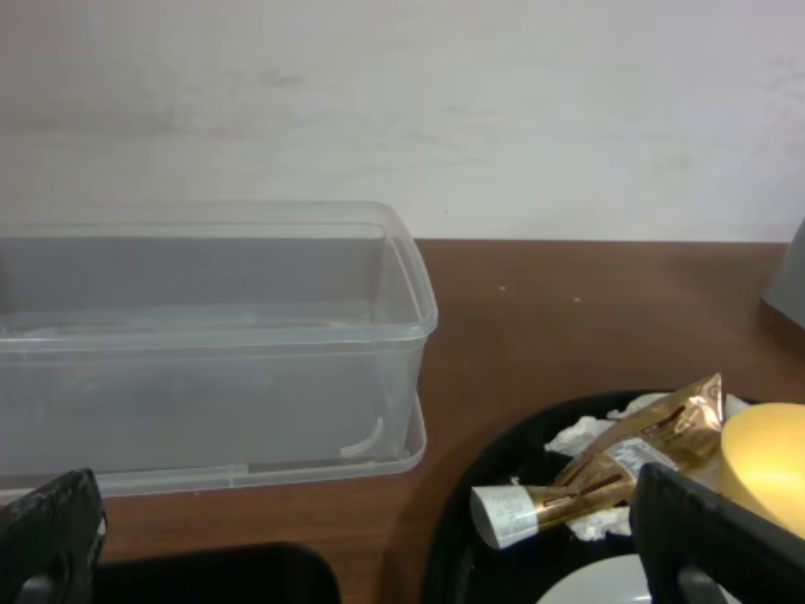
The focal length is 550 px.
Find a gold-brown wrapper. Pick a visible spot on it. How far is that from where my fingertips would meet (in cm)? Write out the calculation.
Where the fingertips would meet: at (365, 496), depth ≈ 9.5 cm
Gold-brown wrapper: at (666, 435), depth ≈ 30.0 cm
Forward = object depth - fingertip depth = 30.0 - 9.5 = 20.5 cm
Right of the fingertips ≈ 16.5 cm
Down from the fingertips ≈ 3.9 cm
Distance = sqrt(forward^2 + right^2 + down^2) = sqrt(20.5^2 + 16.5^2 + 3.9^2) = 26.6 cm
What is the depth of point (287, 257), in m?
0.443
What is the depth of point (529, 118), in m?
0.582
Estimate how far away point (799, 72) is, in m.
0.579
